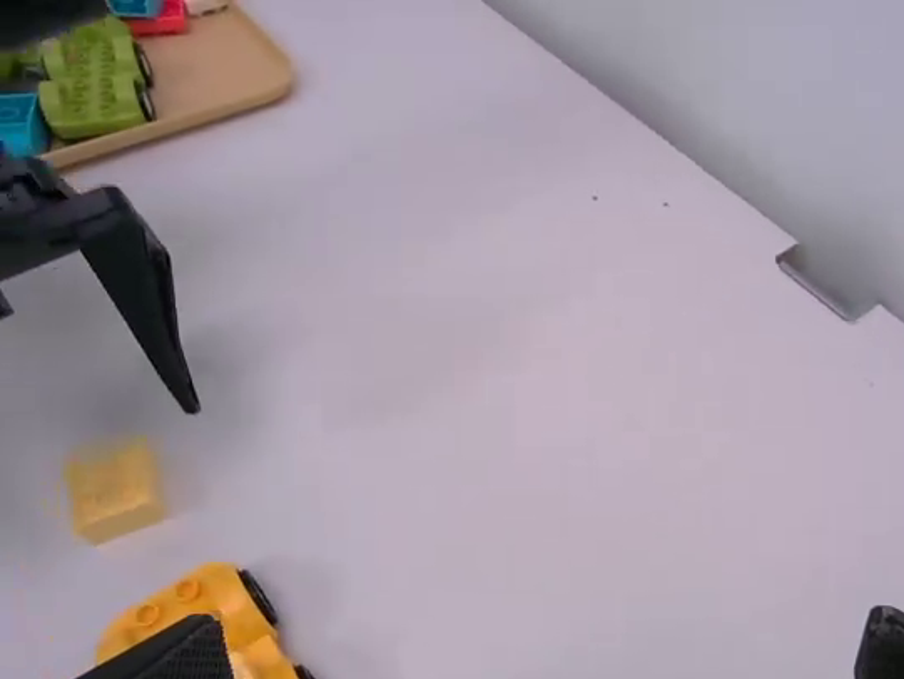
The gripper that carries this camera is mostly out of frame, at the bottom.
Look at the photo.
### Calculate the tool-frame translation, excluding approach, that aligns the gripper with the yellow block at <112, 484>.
Left 192 mm, down 85 mm

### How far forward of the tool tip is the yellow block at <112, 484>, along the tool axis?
Around 176 mm

